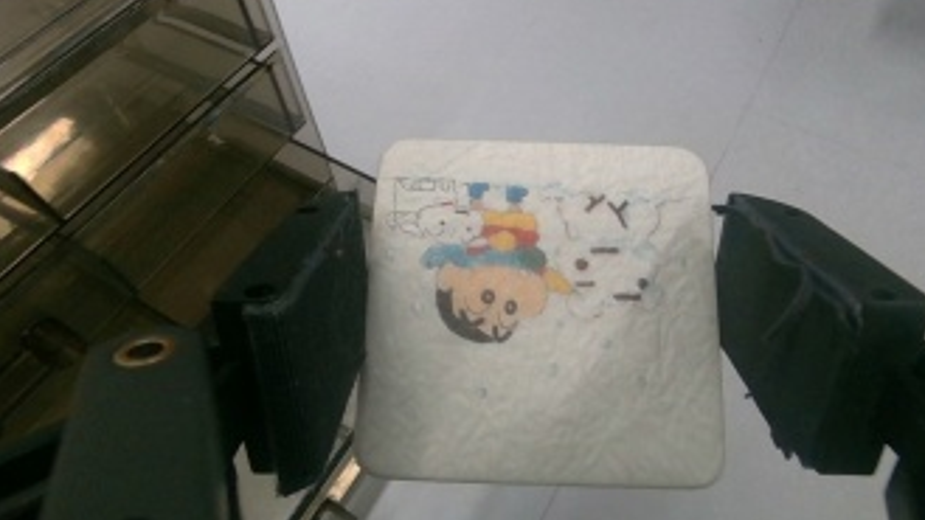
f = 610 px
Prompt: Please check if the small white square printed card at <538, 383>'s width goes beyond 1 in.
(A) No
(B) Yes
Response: B

